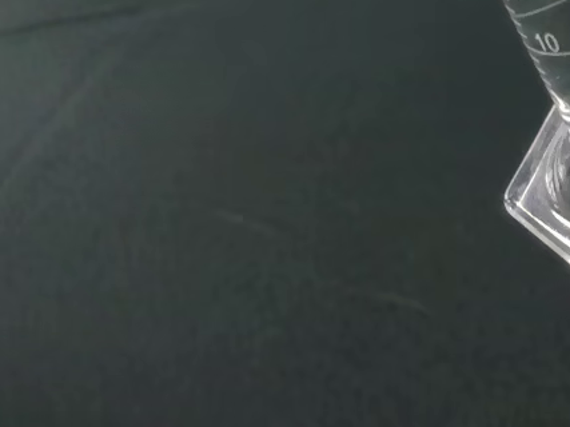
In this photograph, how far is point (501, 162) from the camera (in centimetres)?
31.4

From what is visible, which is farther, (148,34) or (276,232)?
(148,34)

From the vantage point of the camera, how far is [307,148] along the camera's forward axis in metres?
0.364

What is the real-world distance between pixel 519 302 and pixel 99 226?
19.9 centimetres

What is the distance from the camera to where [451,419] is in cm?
24.2

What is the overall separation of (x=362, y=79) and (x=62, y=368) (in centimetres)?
19.0

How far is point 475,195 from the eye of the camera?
1.003ft

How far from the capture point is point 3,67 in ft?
1.816

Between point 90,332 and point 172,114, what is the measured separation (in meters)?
0.145

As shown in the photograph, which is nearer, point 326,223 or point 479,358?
point 479,358

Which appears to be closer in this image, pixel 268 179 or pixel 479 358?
pixel 479 358

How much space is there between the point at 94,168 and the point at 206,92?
0.071m

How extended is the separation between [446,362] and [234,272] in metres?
0.099

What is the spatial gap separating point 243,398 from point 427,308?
0.069 meters

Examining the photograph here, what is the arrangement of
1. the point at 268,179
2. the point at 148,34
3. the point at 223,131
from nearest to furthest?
the point at 268,179, the point at 223,131, the point at 148,34

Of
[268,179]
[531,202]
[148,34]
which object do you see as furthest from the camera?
[148,34]

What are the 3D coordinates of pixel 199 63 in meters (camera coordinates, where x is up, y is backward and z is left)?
(0.085, -0.459, 0.048)

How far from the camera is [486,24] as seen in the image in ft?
1.269

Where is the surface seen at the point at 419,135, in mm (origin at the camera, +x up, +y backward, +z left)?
(33, -344, -57)

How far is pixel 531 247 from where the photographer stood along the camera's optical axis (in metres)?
0.278

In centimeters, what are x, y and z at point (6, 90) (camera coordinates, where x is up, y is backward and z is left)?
(7.9, -52.5, 17.8)

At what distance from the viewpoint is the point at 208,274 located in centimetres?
32.6

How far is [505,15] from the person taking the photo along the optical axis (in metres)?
0.387
